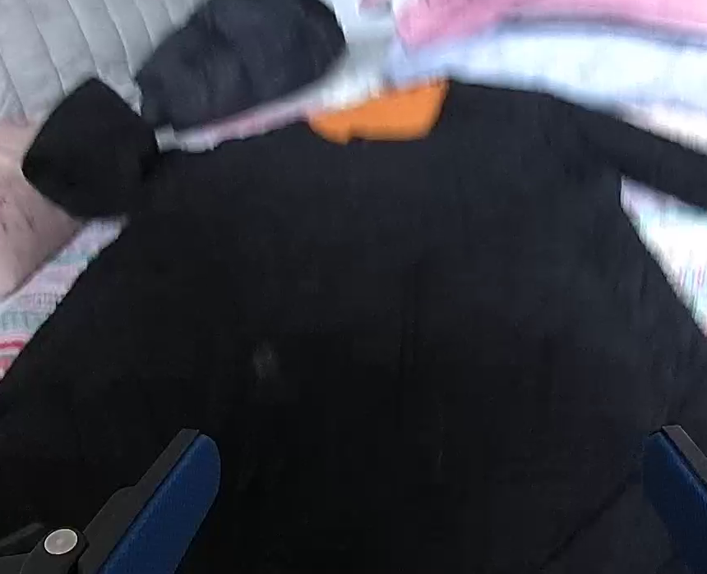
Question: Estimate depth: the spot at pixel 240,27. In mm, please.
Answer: The camera sees the spot at pixel 240,27 at a depth of 856 millimetres.

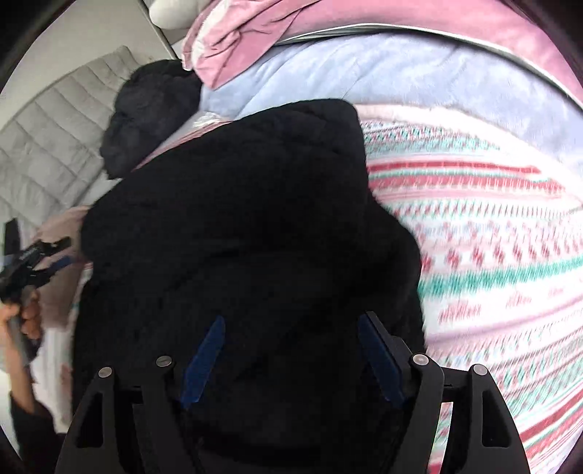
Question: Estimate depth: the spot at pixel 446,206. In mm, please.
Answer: The camera sees the spot at pixel 446,206 at a depth of 183 millimetres.

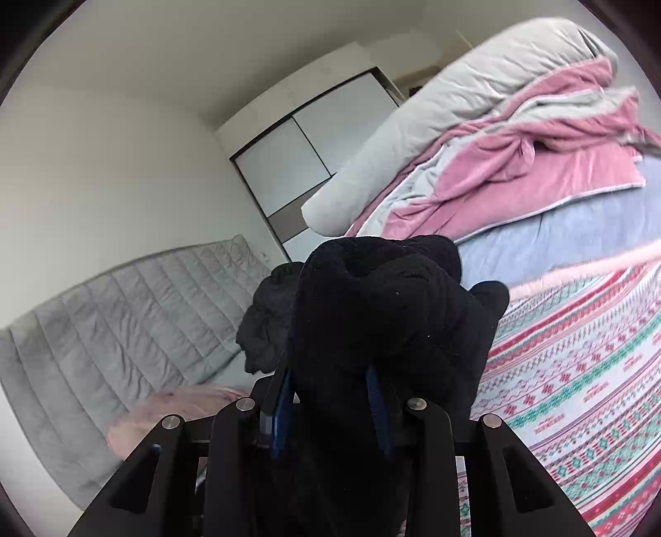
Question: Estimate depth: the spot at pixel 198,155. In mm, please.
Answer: The camera sees the spot at pixel 198,155 at a depth of 1773 millimetres.

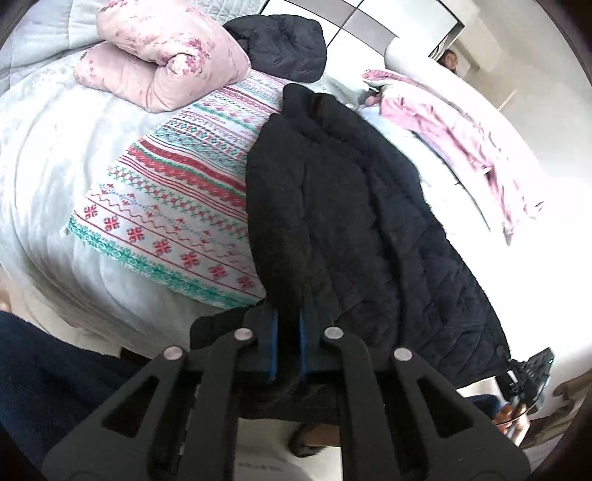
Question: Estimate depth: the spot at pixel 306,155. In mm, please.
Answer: The camera sees the spot at pixel 306,155 at a depth of 376 millimetres.

